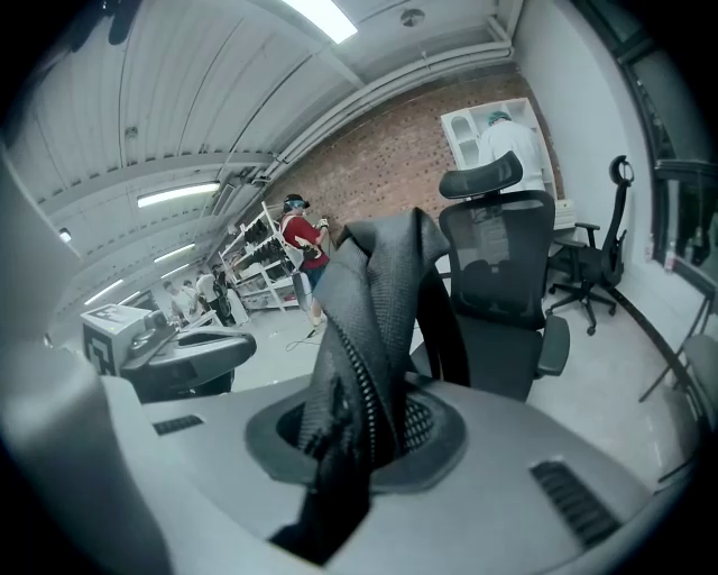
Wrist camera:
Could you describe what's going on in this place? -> This is a wide fisheye view of an indoor workspace with a brick wall, white shelving and bright ceiling lights. A dark, twisted piece of fabric stands up in the foreground, with black office chairs behind it. Several people are around the room, including one in a red top wearing something over their eyes.
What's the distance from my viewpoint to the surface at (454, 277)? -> 0.81 meters
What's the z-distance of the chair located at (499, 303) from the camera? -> 0.65 meters
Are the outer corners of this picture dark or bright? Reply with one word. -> Dark
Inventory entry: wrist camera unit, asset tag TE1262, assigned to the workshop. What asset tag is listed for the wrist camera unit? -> Asset tag TE1262
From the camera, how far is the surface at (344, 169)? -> 2.15 meters
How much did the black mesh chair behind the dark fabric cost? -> I can't tell its price from the photo.
